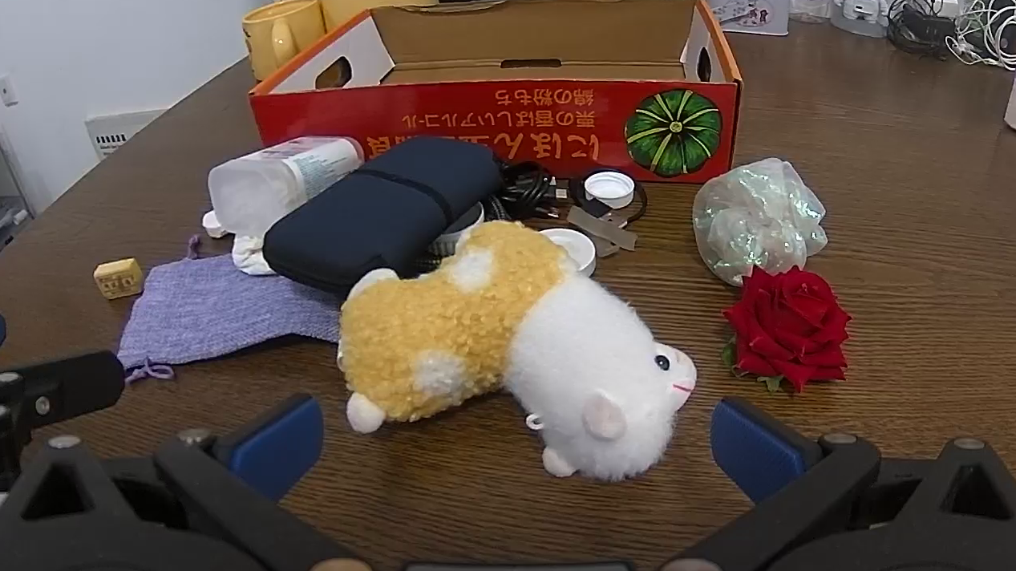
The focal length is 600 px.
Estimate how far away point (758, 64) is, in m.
0.55
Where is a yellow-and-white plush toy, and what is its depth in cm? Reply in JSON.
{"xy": [507, 315], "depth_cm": 22.2}
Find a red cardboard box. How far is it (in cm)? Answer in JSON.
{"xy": [573, 83], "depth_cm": 34.0}
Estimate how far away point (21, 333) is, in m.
0.31
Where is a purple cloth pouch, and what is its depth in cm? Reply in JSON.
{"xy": [199, 308], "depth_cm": 30.4}
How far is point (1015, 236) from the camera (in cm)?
30.0
